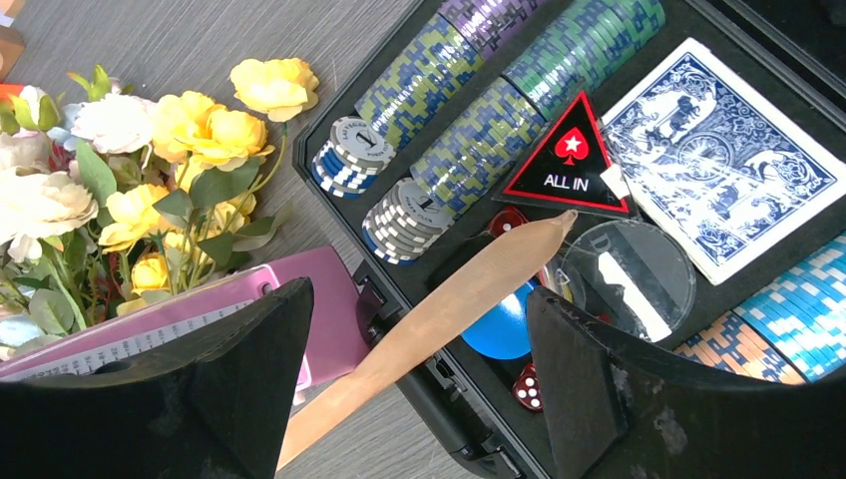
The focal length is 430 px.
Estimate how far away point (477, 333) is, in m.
0.228
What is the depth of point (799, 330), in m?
0.168
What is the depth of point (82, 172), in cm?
32.3
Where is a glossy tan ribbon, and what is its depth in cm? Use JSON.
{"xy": [506, 263], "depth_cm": 20.3}
